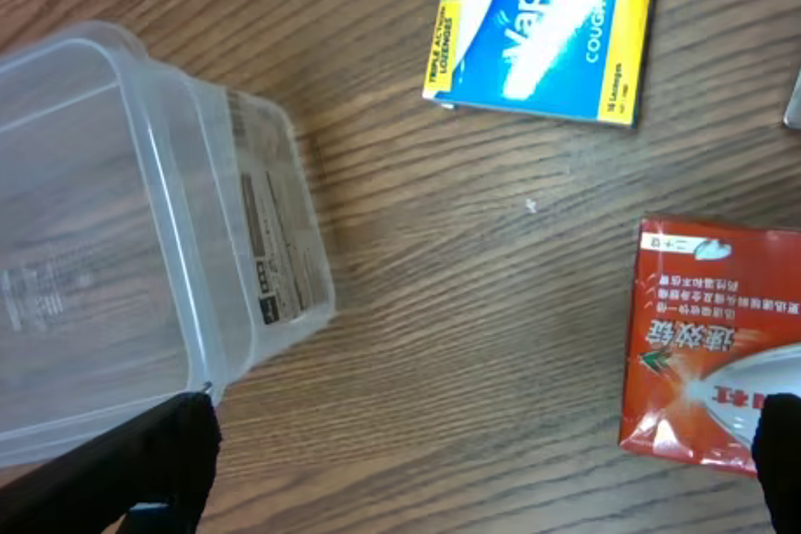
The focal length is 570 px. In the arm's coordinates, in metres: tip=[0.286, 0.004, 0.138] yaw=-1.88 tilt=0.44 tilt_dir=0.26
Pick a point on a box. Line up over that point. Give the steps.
Box: pixel (746, 290)
Going straight down, the gripper lands at: (567, 278)
Error right in the image: about 0.064 m
Error up in the image: about 0.004 m
Image right, in the arm's axes = (cos(yaw), sin(yaw)) = (cos(-1.88), sin(-1.88)) = (-0.304, -0.953)
Image up, in the arm's axes = (-sin(yaw), cos(yaw)) = (0.953, -0.304)
Move = error right * image right + error up * image up = 0.064 * (-0.304, -0.953) + 0.004 * (0.953, -0.304) = (-0.016, -0.062) m
Goal = tip + move = (0.286, 0.004) + (-0.016, -0.062) = (0.270, -0.058) m
Length of the move = sqrt((-0.016)^2 + (-0.062)^2) = 0.064 m
Lined up before the move (within 0.02 m)? 0.064 >= 0.02, so no
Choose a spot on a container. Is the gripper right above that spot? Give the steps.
Container: pixel (128, 278)
Going straight down, the gripper lands at: (567, 278)
Error right in the image: about -0.235 m
Error up in the image: about -0.013 m
Image right, in the arm's axes = (cos(yaw), sin(yaw)) = (cos(-1.88), sin(-1.88)) = (-0.304, -0.953)
Image up, in the arm's axes = (-sin(yaw), cos(yaw)) = (0.953, -0.304)
Move = error right * image right + error up * image up = -0.235 * (-0.304, -0.953) + (-0.013) * (0.953, -0.304) = (0.059, 0.228) m
Goal = tip + move = (0.286, 0.004) + (0.059, 0.228) = (0.345, 0.232) m
Length of the move = sqrt(0.059^2 + 0.228^2) = 0.236 m
Lined up (within 0.02 m)? 0.236 >= 0.02, so no
